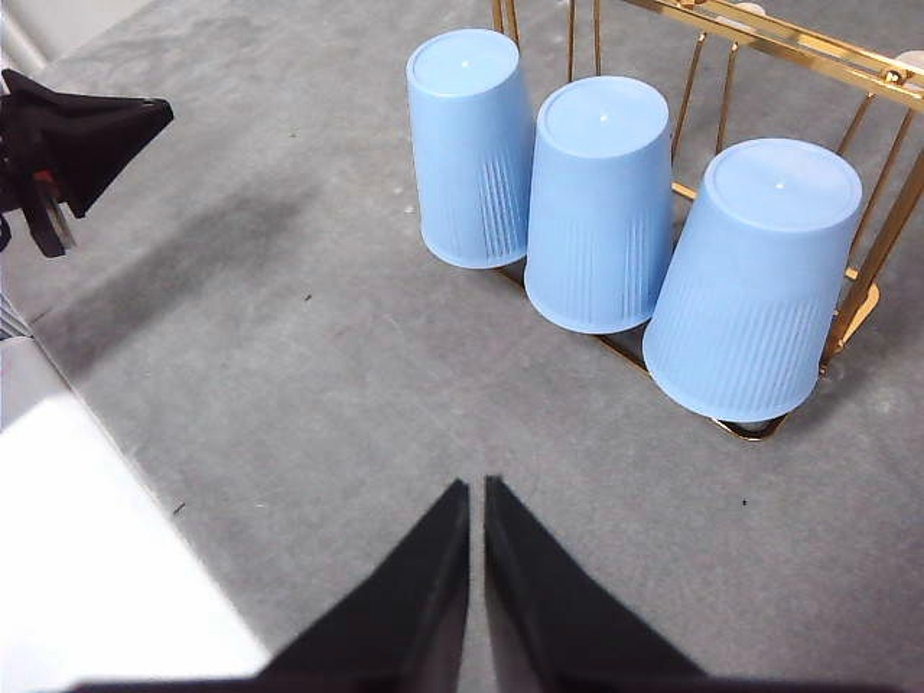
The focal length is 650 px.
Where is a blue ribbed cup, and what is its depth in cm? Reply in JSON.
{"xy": [732, 345], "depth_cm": 25.4}
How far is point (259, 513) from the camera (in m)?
0.370
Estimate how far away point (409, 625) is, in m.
0.075
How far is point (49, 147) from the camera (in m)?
0.360
